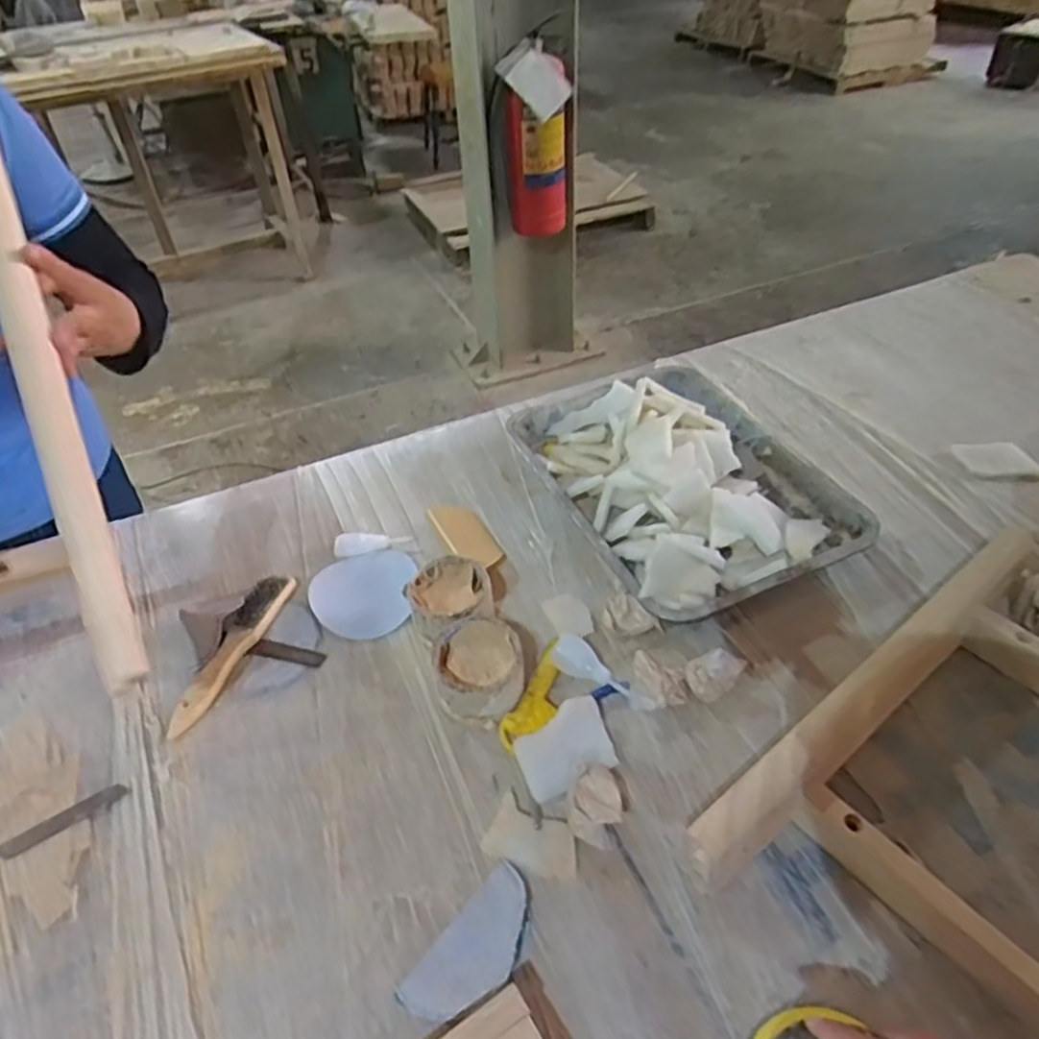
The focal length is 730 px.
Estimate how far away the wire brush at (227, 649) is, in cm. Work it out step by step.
Edges: (286, 577), (166, 738)
True size parallel to the image plane ≈ 20.3 cm
Size in pixels = √((286 − 166)² + (738 − 577)²) = 201 px
Distance from the camera = focal length × true size ÷ size in pixels = 730 × 20.3 ÷ 201 = 73.7 cm
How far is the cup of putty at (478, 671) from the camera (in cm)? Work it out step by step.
Edges: (482, 616), (483, 724)
True size parallel to the image plane ≈ 10.1 cm
Size in pixels = √((483 − 482)² + (724 − 616)²) = 108 px
Distance from the camera = focal length × true size ÷ size in pixels = 730 × 10.1 ÷ 108 = 68.3 cm
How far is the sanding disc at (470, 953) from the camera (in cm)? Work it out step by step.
Edges: (523, 878), (411, 1015)
True size parallel to the image plane ≈ 13.0 cm
Size in pixels = √((523 − 411)² + (1015 − 878)²) = 177 px
Distance from the camera = focal length × true size ÷ size in pixels = 730 × 13.0 ÷ 177 = 53.6 cm
